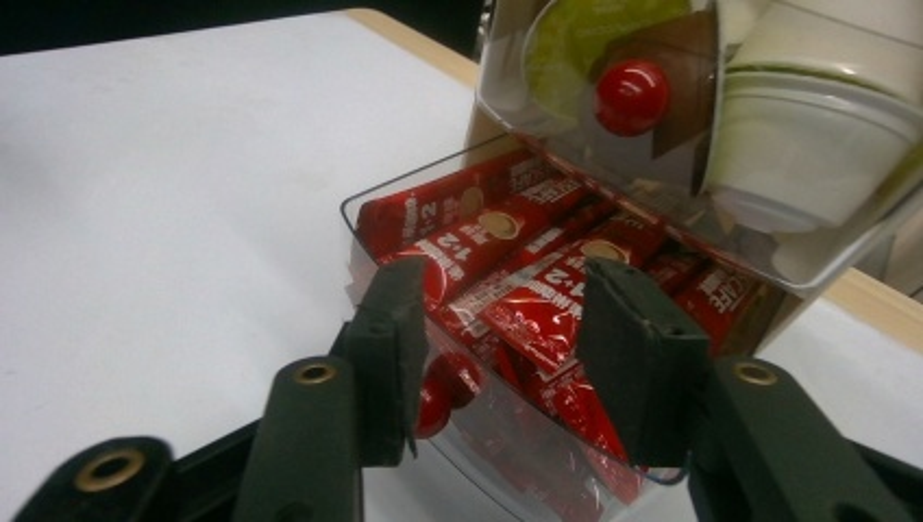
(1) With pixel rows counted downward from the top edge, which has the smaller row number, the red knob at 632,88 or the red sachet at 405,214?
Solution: the red knob
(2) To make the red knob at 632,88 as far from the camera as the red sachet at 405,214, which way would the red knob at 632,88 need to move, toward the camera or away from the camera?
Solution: away from the camera
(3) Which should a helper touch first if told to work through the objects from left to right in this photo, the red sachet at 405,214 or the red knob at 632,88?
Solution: the red sachet
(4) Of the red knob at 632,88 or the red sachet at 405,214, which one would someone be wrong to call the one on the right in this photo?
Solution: the red sachet
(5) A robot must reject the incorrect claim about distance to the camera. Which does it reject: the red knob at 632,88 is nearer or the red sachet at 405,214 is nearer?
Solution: the red sachet is nearer
